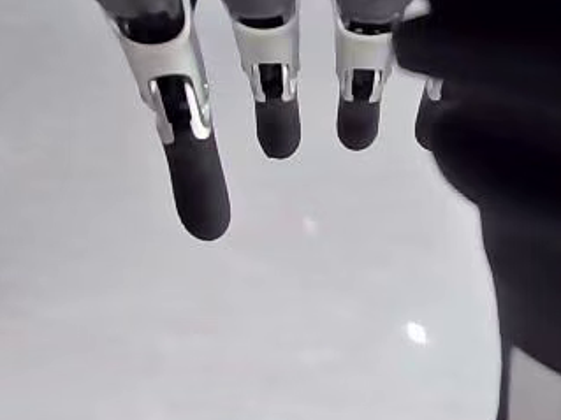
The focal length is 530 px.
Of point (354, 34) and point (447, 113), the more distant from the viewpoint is point (354, 34).
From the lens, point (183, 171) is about 15.0 cm away.
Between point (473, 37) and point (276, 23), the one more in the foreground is point (473, 37).
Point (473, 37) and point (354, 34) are 9.9 cm apart.
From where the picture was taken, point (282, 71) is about 16.0 cm away.
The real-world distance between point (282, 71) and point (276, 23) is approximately 2.3 cm.
